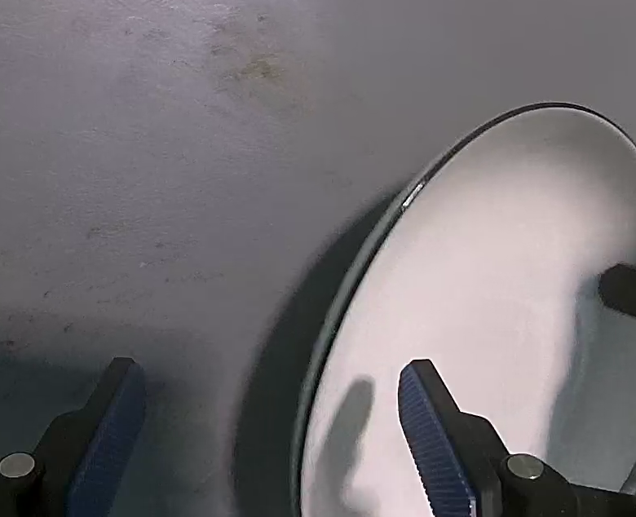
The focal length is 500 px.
pixel x=367, y=451 depth from viewpoint - 4.7 inches
estimated depth of pixel x=456, y=504 - 3.0 inches
pixel x=367, y=451 distance from pixel x=92, y=121 - 4.0 inches
pixel x=199, y=364 observed depth - 4.6 inches
pixel x=92, y=121 camera distance - 3.8 inches
which farther pixel x=25, y=151 or pixel x=611, y=175 - pixel x=611, y=175
viewer distance to pixel x=456, y=326 - 5.2 inches
